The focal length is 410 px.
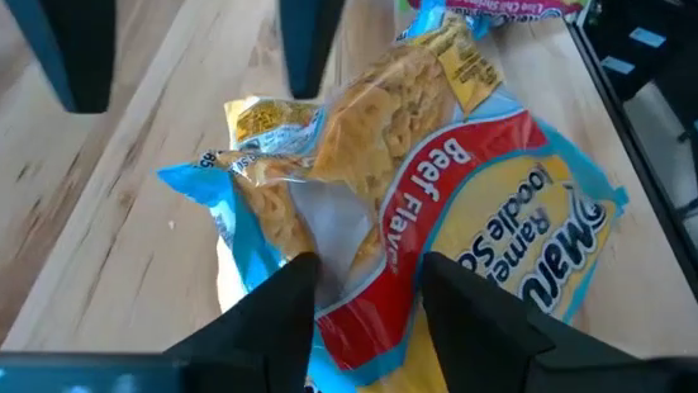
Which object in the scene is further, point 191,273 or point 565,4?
point 565,4

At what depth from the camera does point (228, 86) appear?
0.21 m

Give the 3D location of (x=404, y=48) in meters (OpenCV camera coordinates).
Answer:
(0.017, -0.045, 0.127)

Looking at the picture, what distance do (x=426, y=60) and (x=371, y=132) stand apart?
1.31 inches

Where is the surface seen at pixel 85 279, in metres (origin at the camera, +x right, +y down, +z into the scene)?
(-0.089, 0.028, 0.134)

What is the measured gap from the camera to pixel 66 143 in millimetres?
159

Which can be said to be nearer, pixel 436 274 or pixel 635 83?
pixel 436 274

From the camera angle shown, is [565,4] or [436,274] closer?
[436,274]

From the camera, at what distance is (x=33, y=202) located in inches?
5.60

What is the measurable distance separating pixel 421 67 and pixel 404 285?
0.06 m

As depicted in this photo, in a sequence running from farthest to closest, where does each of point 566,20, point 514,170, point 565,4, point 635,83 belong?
point 635,83 → point 566,20 → point 565,4 → point 514,170

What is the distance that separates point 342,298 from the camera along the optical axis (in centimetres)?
10.0

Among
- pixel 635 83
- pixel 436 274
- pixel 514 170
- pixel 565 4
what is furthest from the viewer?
pixel 635 83

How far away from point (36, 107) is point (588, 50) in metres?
0.43

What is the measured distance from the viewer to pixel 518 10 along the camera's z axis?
28.3 cm

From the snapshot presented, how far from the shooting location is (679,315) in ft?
0.74

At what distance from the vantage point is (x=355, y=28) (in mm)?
275

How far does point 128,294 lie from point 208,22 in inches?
6.35

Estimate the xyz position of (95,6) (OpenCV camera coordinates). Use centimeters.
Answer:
(-6.1, -4.6, 9.7)

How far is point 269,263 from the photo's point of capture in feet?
0.34

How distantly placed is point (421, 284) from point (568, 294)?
0.180 ft

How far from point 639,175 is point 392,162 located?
26.4 centimetres

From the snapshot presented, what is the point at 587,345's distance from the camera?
0.206 ft
